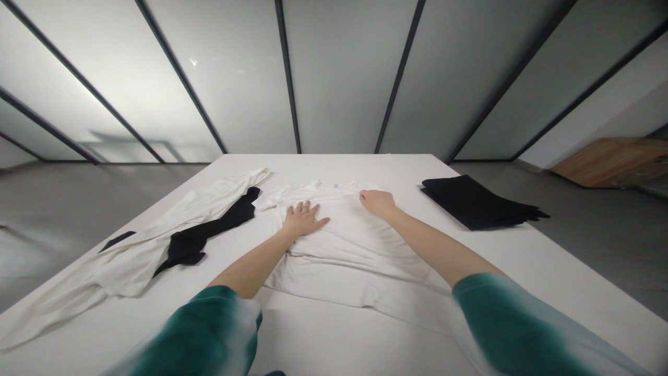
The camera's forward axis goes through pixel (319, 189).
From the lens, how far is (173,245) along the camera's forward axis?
40.8cm

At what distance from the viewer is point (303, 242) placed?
42.1cm

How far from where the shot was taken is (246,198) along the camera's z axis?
0.591 m

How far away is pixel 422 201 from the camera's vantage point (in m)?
0.577

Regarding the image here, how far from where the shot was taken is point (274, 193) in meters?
0.617

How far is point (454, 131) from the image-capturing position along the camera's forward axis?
1894 mm

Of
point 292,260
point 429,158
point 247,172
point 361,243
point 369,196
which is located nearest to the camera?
point 292,260

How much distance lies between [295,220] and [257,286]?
20.1cm

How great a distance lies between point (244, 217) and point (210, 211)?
0.361 ft

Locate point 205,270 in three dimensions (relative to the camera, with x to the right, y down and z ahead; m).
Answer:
(-0.271, 0.256, 0.385)

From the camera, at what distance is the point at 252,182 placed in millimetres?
668

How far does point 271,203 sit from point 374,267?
39.7cm

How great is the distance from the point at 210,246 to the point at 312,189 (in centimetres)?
38.8

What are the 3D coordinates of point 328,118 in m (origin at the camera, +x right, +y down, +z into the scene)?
(0.095, -1.044, 1.822)

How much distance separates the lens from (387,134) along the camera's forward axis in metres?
1.950

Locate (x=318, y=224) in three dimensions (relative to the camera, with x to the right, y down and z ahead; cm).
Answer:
(-0.4, 13.7, 46.9)

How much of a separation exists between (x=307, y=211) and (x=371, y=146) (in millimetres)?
1920

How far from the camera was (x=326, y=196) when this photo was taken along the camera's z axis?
0.592m

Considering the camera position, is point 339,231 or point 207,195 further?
point 207,195

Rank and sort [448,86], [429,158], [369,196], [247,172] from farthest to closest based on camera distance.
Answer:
[448,86], [429,158], [247,172], [369,196]

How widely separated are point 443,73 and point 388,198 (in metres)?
1.963

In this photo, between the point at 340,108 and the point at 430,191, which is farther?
the point at 340,108
